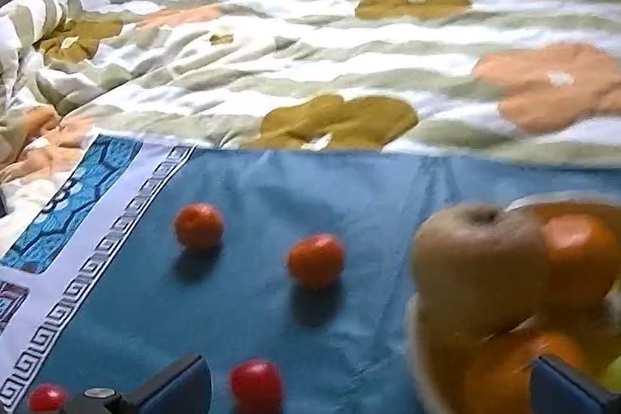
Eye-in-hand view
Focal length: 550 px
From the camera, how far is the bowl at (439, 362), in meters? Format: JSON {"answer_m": 0.275}
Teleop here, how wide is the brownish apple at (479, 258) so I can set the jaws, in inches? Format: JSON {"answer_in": 2.6}
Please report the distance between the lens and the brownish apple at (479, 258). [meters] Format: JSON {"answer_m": 0.252}
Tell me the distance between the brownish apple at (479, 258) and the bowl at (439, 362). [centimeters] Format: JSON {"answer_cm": 6.1}
